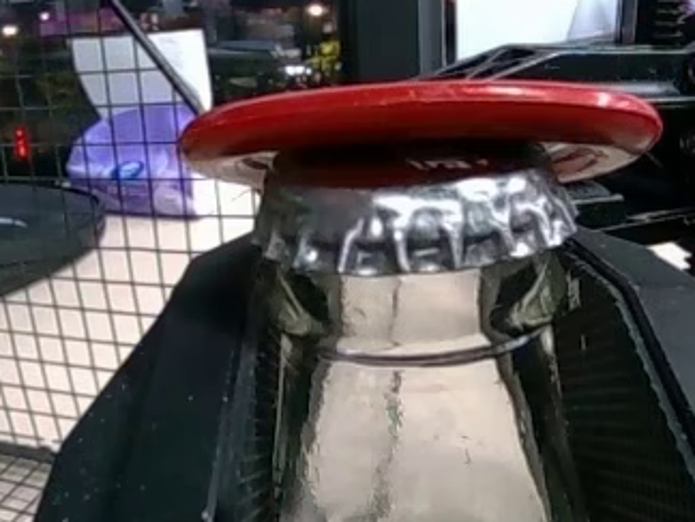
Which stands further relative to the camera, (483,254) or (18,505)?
(18,505)

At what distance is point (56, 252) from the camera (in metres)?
0.56

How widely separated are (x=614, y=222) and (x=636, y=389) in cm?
8.7

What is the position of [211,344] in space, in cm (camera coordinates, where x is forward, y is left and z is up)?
(7.2, 1.1, -0.7)

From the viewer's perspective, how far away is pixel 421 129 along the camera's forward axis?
6.7 centimetres

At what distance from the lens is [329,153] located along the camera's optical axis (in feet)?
0.23

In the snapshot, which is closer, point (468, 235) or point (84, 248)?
point (468, 235)

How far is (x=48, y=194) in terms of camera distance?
0.66 meters

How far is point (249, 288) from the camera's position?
3.10 inches

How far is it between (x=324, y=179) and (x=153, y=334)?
2.1cm

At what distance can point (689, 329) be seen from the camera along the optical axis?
70 mm

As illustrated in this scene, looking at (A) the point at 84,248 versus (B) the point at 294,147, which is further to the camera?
(A) the point at 84,248

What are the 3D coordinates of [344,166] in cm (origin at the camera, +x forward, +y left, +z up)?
(6.9, 0.0, 0.8)

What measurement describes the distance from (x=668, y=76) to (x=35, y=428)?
318 mm

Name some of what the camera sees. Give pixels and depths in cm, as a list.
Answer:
- metal cap (412, 220): 6.4 cm

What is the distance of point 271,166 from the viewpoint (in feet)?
0.24

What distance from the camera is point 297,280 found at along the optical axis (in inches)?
2.76
